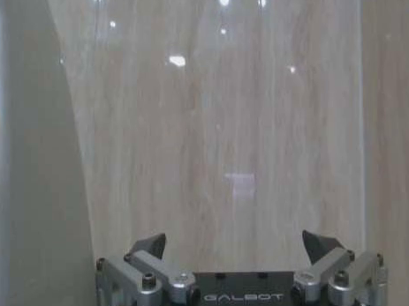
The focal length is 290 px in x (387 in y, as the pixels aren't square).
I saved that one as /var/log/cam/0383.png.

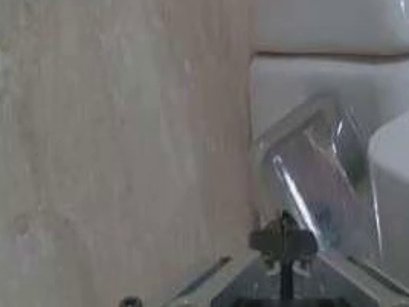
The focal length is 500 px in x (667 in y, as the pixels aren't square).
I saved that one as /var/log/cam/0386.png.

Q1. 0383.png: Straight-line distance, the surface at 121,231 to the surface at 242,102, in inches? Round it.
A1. Somewhere around 10 inches.

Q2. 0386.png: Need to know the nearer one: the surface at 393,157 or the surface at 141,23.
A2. The surface at 393,157 is closer to the camera.

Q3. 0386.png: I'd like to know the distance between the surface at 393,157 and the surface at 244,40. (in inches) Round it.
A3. 8 inches

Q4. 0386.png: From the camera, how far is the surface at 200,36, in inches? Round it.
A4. Depth: 13 inches.

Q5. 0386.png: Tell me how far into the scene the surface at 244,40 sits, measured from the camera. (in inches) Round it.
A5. The surface at 244,40 sits about 14 inches away.

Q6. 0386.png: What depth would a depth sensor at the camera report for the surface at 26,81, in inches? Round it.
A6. Roughly 11 inches from the viewpoint.

